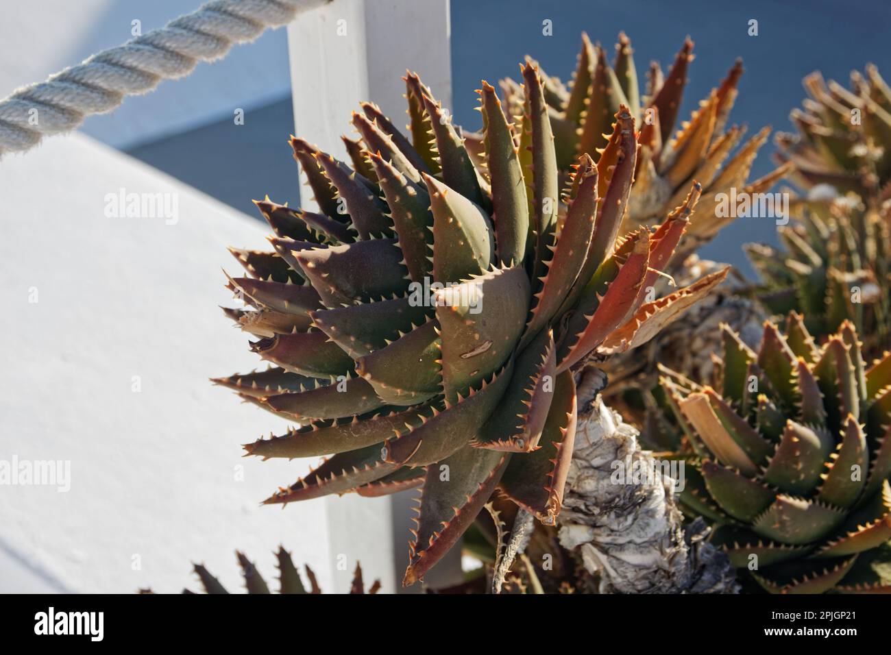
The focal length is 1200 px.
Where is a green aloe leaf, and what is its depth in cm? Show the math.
Position in the image: (338, 435)
Endpoints: (248, 453), (431, 415)
Apparent size = sqrt((431 - 248)^2 + (453 - 415)^2) = 187 px
Actual size ≈ 10.5 cm
Depth = focal length * actual size / apparent size = 1200 * 10.5 / 187 = 67.4 cm
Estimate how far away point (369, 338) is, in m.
0.639
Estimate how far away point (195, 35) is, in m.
0.758
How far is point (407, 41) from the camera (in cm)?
90.8
